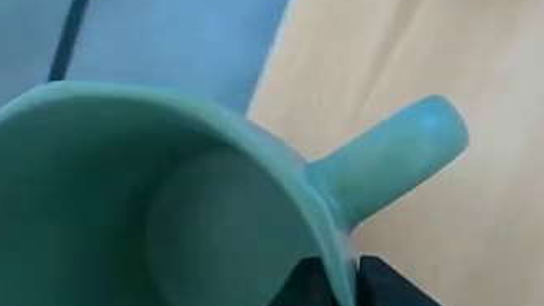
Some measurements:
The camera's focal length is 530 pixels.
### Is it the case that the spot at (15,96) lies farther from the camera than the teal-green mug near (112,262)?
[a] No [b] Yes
b

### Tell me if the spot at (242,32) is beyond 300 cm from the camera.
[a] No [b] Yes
a

